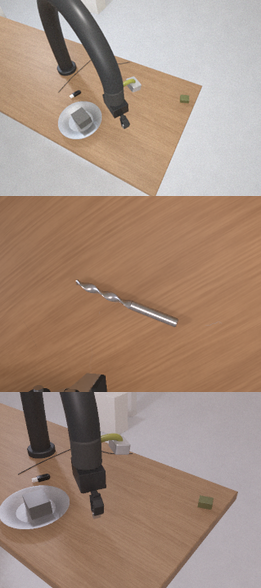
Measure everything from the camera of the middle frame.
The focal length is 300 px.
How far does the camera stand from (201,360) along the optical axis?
7.21 inches

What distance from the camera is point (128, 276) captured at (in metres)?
0.183

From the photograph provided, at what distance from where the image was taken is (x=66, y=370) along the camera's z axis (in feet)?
0.679

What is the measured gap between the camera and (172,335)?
0.184 metres

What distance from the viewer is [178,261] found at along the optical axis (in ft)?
0.573

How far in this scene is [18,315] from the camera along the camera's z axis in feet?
0.681

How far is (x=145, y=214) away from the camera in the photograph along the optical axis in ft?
0.571

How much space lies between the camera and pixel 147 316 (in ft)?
0.609
